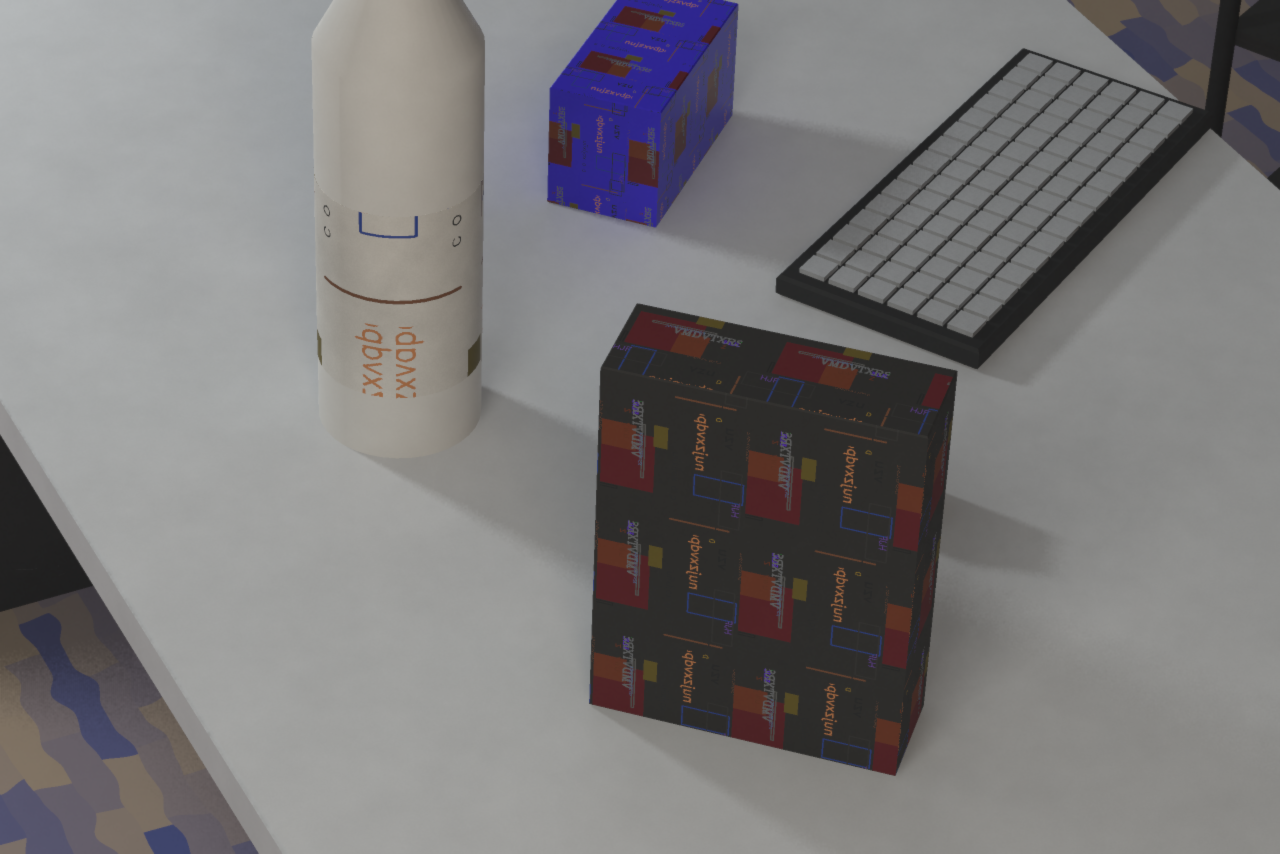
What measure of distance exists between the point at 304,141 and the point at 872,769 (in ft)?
2.07

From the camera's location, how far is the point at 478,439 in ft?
6.91

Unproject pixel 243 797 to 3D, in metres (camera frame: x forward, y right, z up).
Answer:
(1.883, -0.191, -0.178)

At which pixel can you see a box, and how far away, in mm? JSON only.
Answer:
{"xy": [641, 106], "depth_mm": 2229}

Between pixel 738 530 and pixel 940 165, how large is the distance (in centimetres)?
52.1

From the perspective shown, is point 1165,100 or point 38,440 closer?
point 38,440

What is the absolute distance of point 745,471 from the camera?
182.0 centimetres

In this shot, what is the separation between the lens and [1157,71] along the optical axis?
3.84 m

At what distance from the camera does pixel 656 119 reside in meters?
2.23

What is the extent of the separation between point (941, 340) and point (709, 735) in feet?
1.14

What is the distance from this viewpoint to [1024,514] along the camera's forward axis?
206.9 cm

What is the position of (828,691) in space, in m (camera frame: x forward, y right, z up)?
(1.882, 0.091, -0.127)

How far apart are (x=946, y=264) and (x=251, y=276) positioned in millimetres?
394

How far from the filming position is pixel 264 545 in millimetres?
2027

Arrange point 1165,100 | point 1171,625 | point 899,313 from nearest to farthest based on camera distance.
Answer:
point 1171,625 → point 899,313 → point 1165,100

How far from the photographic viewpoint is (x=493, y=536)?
6.691 feet

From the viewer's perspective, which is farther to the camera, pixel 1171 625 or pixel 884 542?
pixel 1171 625

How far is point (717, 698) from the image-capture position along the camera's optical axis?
1907mm
